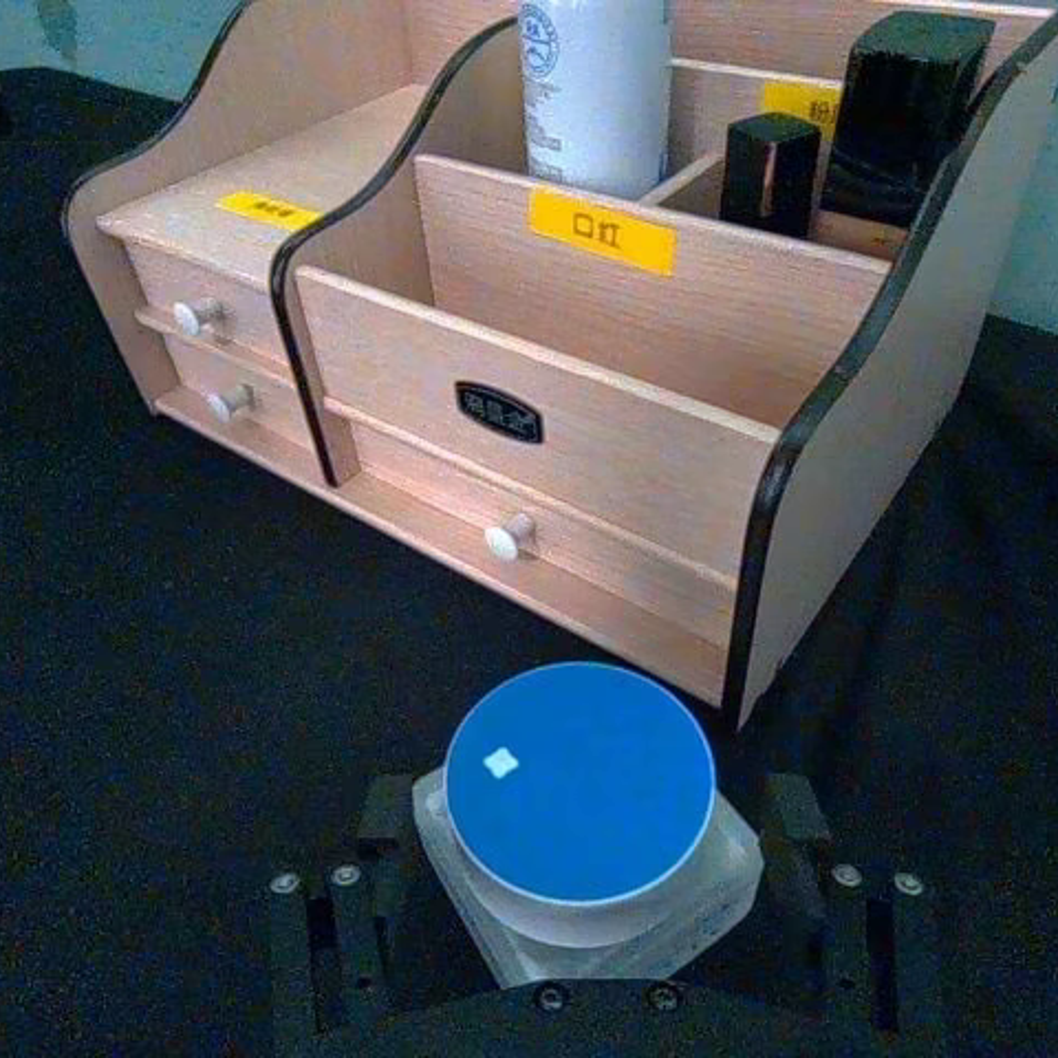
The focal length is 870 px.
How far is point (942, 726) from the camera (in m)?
0.235
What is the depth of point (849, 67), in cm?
20.6
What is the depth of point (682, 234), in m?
0.236
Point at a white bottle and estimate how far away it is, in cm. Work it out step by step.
Location: (594, 54)
Opposite edges: (525, 99), (668, 99)
Size in pixels = 668 - 525 = 143 px
Actual size ≈ 4.2 cm
Distance = focal length * actual size / size in pixels = 870 * 4.2 / 143 = 25.6 cm
